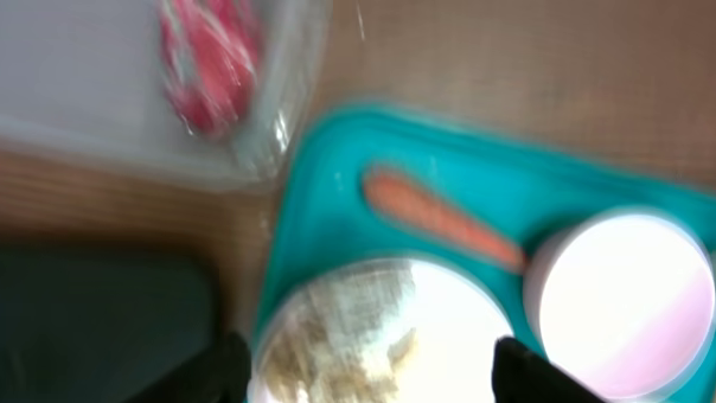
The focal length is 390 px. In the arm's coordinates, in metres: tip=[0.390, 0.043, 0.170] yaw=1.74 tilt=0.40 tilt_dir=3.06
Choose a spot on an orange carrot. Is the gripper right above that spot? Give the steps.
Orange carrot: pixel (398, 197)
Where the gripper would land: (344, 245)
Error right in the image ≈ 0.032 m
Error up in the image ≈ 0.035 m
Image right, in the arm's axes = (cos(yaw), sin(yaw)) = (cos(1.74), sin(1.74)) = (-0.168, 0.986)
Image up, in the arm's axes = (-sin(yaw), cos(yaw)) = (-0.986, -0.168)
Move = error right × image right + error up × image up = 0.032 × (-0.168, 0.986) + 0.035 × (-0.986, -0.168) = (-0.040, 0.026) m
Goal = tip + move = (0.390, 0.043) + (-0.040, 0.026) = (0.350, 0.069) m
Length of the move = √((-0.040)² + 0.026²) = 0.048 m
Lined up (within 0.02 m)? 0.048 ≥ 0.02, so no
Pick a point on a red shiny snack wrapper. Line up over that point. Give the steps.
Red shiny snack wrapper: pixel (209, 27)
Where the gripper would land: (344, 245)
Error right in the image ≈ -0.080 m
Error up in the image ≈ 0.132 m
Image right, in the arm's axes = (cos(yaw), sin(yaw)) = (cos(1.74), sin(1.74)) = (-0.168, 0.986)
Image up, in the arm's axes = (-sin(yaw), cos(yaw)) = (-0.986, -0.168)
Move = error right × image right + error up × image up = -0.080 × (-0.168, 0.986) + 0.132 × (-0.986, -0.168) = (-0.117, -0.101) m
Goal = tip + move = (0.390, 0.043) + (-0.117, -0.101) = (0.273, -0.058) m
Length of the move = √((-0.117)² + (-0.101)²) = 0.155 m
Lined up before the move (within 0.02 m)? 0.155 ≥ 0.02, so no
